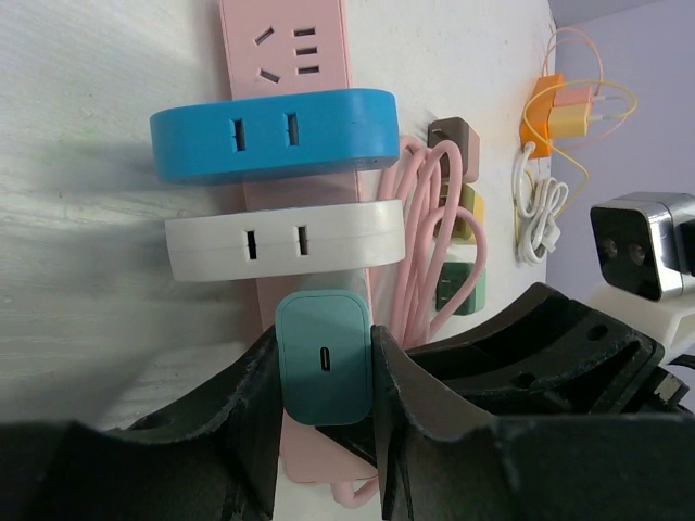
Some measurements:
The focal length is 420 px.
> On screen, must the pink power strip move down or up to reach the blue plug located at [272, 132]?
down
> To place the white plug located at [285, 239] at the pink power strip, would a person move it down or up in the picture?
up
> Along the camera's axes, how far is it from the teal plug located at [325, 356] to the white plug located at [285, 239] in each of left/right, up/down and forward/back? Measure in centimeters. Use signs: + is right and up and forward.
-0.9, 3.4, -1.7
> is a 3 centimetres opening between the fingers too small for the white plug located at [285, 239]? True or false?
false
